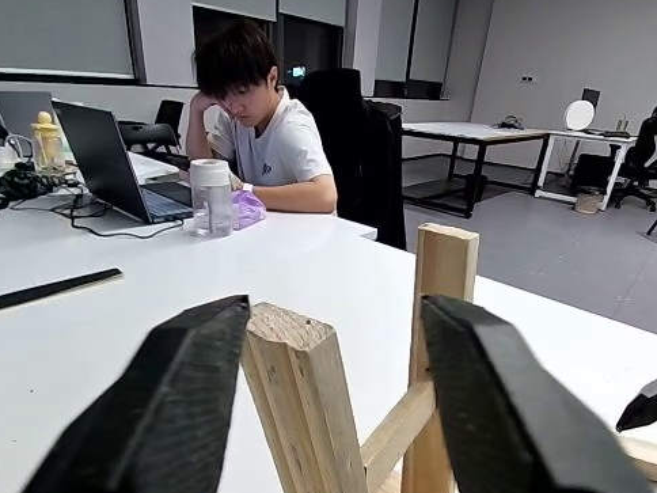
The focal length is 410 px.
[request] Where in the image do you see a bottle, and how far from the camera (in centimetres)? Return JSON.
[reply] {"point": [211, 196], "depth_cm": 83.4}
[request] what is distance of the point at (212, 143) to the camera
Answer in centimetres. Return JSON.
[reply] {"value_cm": 128.5}
